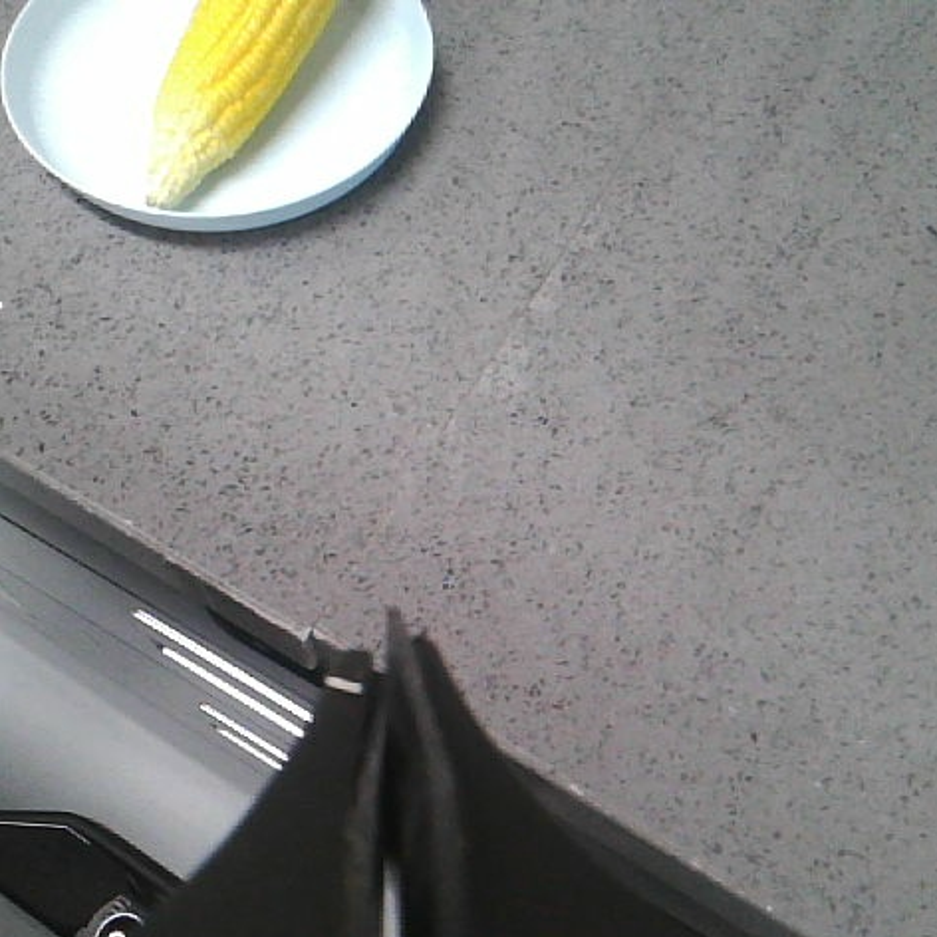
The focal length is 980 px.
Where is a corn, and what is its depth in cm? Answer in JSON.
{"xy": [241, 54], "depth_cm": 39.1}
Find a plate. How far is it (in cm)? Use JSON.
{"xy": [86, 60], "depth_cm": 44.0}
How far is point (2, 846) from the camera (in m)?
1.069
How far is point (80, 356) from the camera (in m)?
0.373
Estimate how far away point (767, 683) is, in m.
0.314
